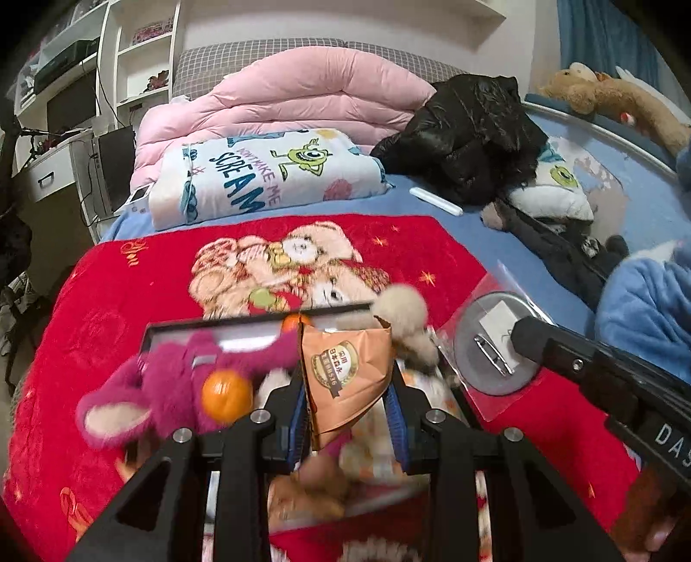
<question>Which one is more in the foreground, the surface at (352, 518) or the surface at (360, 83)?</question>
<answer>The surface at (352, 518)</answer>
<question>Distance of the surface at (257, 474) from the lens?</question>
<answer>54 millimetres</answer>
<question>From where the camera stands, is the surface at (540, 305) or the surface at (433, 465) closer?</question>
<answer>The surface at (433, 465)</answer>
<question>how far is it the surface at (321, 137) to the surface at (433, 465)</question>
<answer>883 millimetres</answer>
